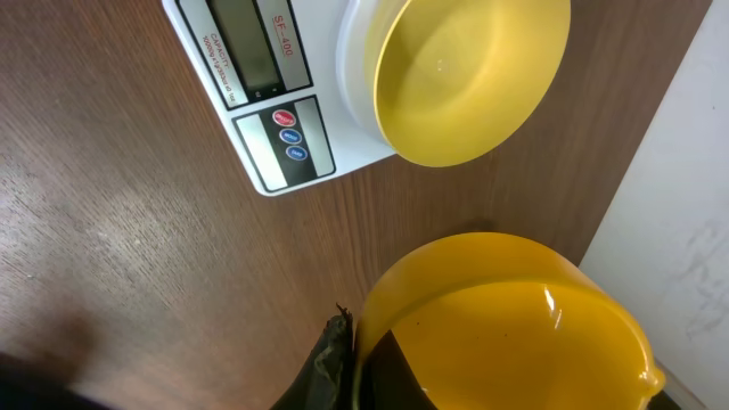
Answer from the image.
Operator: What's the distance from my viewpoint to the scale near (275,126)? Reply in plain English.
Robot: Approximately 24.7 cm.
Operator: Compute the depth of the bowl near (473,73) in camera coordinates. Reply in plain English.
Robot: It's about 25.0 cm away.
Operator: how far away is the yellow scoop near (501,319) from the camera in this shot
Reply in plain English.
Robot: 10.3 cm, roughly.
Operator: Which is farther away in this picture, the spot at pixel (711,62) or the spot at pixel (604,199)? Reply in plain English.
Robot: I think the spot at pixel (604,199).
